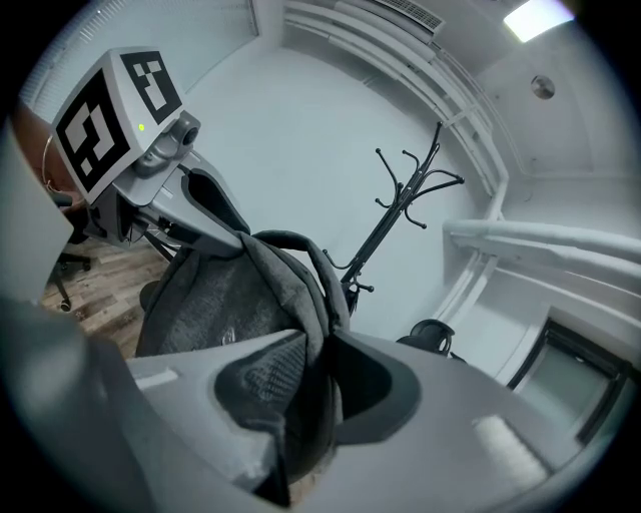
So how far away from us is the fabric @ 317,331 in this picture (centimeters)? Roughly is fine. Estimated at 10cm.
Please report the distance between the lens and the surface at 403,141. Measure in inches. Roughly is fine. Looks like 46in.
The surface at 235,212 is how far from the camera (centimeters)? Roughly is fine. Approximately 15cm.
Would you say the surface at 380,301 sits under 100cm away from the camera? no
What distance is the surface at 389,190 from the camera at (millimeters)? The depth is 1264mm.
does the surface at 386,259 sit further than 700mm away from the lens yes
